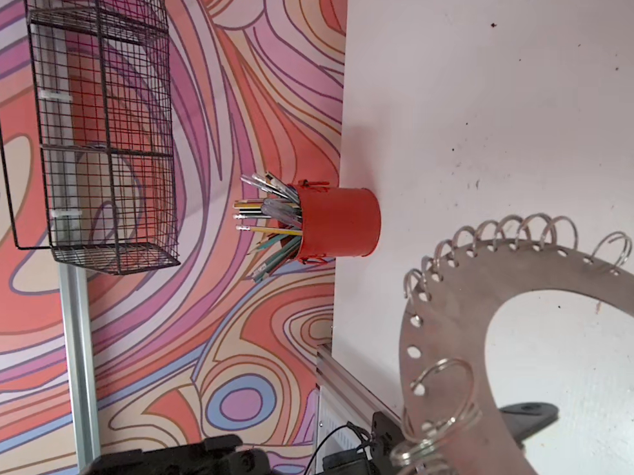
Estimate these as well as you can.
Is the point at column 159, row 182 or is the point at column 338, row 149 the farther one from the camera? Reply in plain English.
For the point at column 159, row 182 versus the point at column 338, row 149, the deeper object is the point at column 338, row 149.

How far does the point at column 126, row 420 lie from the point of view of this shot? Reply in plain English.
The camera sees the point at column 126, row 420 at a depth of 26.5 inches.

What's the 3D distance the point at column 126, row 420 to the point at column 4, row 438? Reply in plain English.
The vector from the point at column 126, row 420 to the point at column 4, row 438 has a length of 5.7 inches.

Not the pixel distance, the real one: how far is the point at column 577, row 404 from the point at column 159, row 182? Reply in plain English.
The Euclidean distance from the point at column 577, row 404 to the point at column 159, row 182 measures 22.5 inches.

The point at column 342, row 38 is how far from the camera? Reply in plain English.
The camera sees the point at column 342, row 38 at a depth of 28.8 inches.

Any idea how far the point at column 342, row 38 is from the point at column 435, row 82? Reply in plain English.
The point at column 342, row 38 and the point at column 435, row 82 sit about 11.4 inches from each other.

